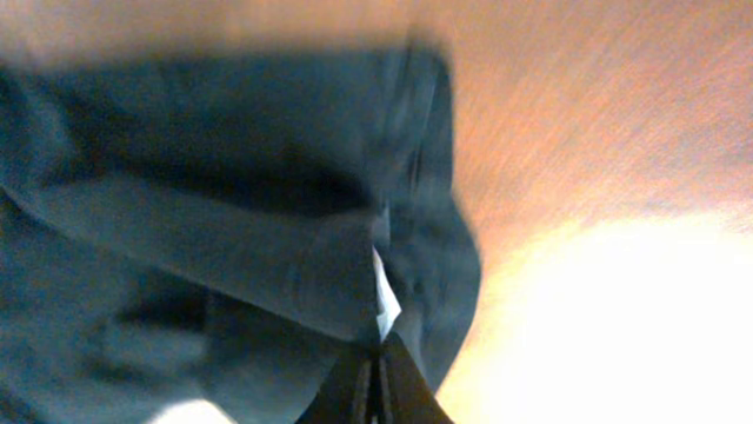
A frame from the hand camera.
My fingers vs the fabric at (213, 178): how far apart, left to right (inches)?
4.5 inches to the left
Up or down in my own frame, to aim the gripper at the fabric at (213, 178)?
down
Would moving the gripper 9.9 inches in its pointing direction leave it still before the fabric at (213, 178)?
nope
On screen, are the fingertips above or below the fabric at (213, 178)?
below
